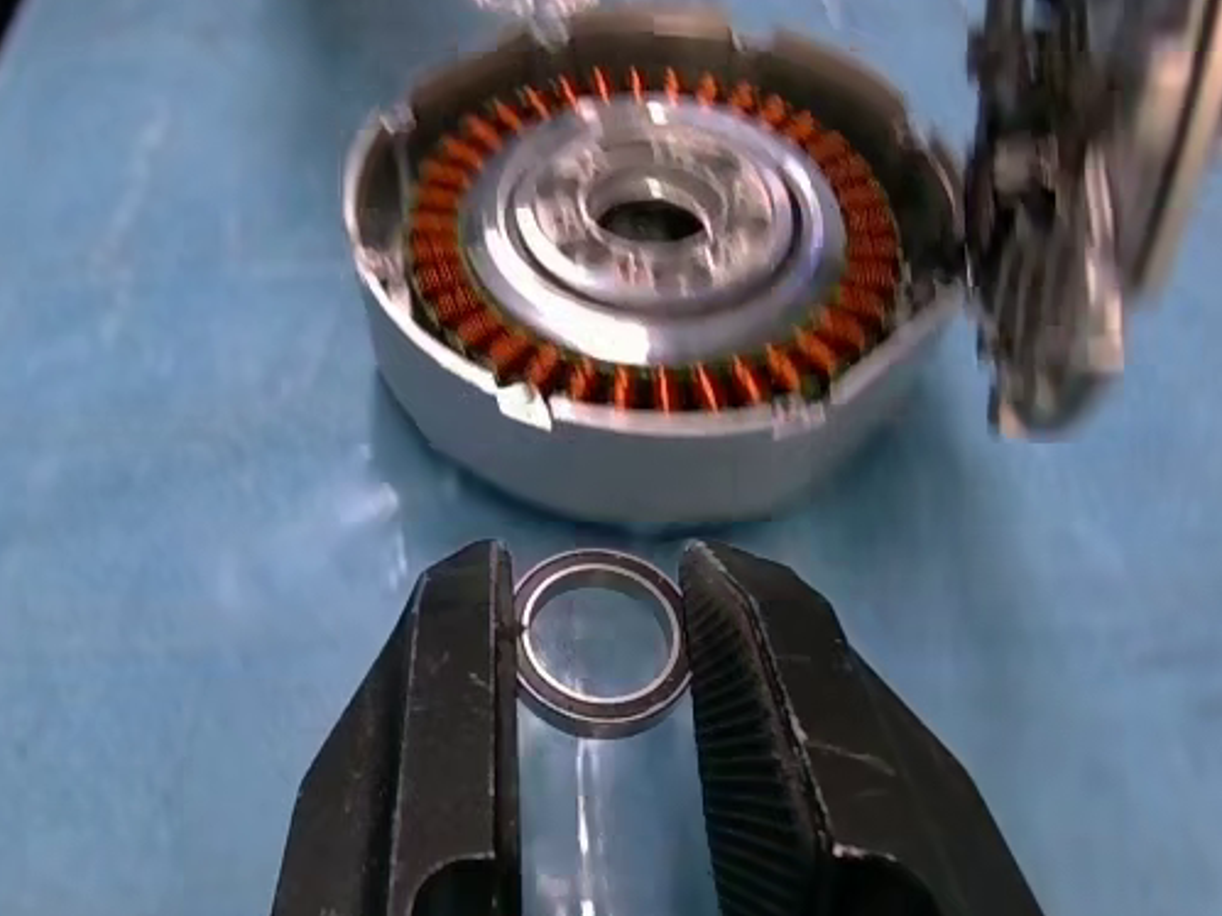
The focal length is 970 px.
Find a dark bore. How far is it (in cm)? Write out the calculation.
Position in the image: (647, 216)
Opposite edges: (601, 220), (696, 220)
Apparent size = 696 − 601 = 95 px
True size ≈ 1.5 cm
Depth = focal length × true size ÷ apparent size = 970 × 1.5 ÷ 95 = 15.3 cm
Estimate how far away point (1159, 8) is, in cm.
8.1
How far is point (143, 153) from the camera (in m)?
0.198
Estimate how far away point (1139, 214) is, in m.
0.087
